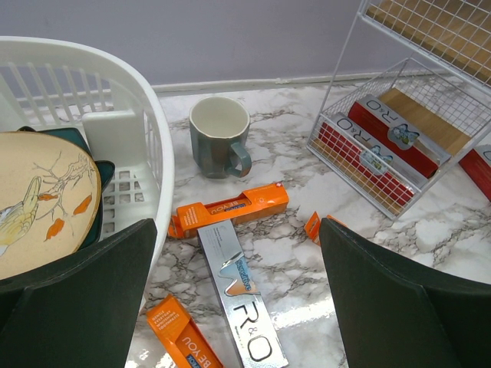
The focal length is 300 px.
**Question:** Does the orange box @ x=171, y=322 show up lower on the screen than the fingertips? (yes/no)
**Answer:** Yes

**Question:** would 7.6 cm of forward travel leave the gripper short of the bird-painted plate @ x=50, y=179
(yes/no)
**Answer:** Yes

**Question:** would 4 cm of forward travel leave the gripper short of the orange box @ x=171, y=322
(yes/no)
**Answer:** No

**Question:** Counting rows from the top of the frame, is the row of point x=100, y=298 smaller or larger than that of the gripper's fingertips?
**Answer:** Larger

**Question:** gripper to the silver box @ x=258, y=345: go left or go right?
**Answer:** Right

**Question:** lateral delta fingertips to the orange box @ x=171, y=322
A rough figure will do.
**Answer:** 8 cm left

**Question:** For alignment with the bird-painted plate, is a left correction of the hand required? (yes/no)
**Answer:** Yes

